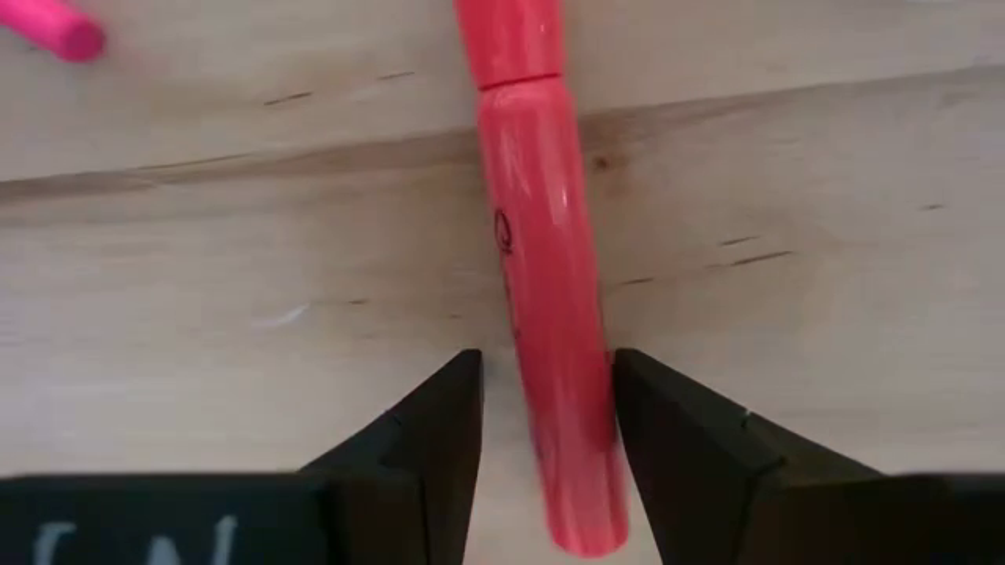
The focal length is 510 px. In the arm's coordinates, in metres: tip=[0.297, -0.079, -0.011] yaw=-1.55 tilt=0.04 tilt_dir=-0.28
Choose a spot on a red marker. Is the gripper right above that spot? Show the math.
Red marker: at (511, 29)
Spot straight below the gripper: (553, 375)
Error right in the image ≈ -0.009 m
Error up in the image ≈ 0.066 m
Image right, in the arm's axes = (cos(yaw), sin(yaw)) = (cos(-1.55), sin(-1.55)) = (0.021, -1.000)
Image up, in the arm's axes = (-sin(yaw), cos(yaw)) = (1.000, 0.021)
Move = error right * image right + error up * image up = -0.009 * (0.021, -1.000) + 0.066 * (1.000, 0.021) = (0.066, 0.010) m
Goal = tip + move = (0.297, -0.079) + (0.066, 0.010) = (0.363, -0.069) m
Length of the move = sqrt(0.066^2 + 0.010^2) = 0.067 m
Lined up (within 0.02 m)? 0.067 >= 0.02, so no
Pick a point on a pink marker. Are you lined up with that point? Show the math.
Pink marker: at (57, 29)
Spot straight below the gripper: (553, 375)
Error right in the image ≈ -0.089 m
Error up in the image ≈ 0.069 m
Image right, in the arm's axes = (cos(yaw), sin(yaw)) = (cos(-1.55), sin(-1.55)) = (0.021, -1.000)
Image up, in the arm's axes = (-sin(yaw), cos(yaw)) = (1.000, 0.021)
Move = error right * image right + error up * image up = -0.089 * (0.021, -1.000) + 0.069 * (1.000, 0.021) = (0.067, 0.090) m
Goal = tip + move = (0.297, -0.079) + (0.067, 0.090) = (0.364, 0.011) m
Length of the move = sqrt(0.067^2 + 0.090^2) = 0.112 m
Lined up (within 0.02 m)? 0.112 >= 0.02, so no
